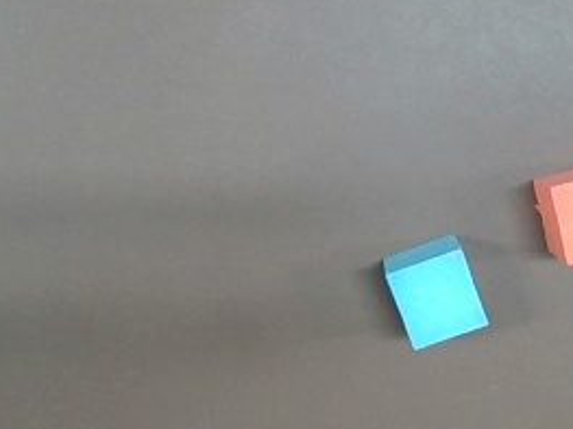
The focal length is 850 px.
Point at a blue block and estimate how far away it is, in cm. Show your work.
Position in the image: (430, 277)
Endpoints: (418, 246), (451, 336)
Size in the image = √((451 - 418)² + (336 - 246)²) = 96 px
Real size ≈ 7.1 cm
Depth = focal length × real size / size in the image = 850 × 7.1 / 96 = 62.9 cm
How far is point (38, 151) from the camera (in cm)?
65.0
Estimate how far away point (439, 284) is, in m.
0.610
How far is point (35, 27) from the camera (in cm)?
63.4
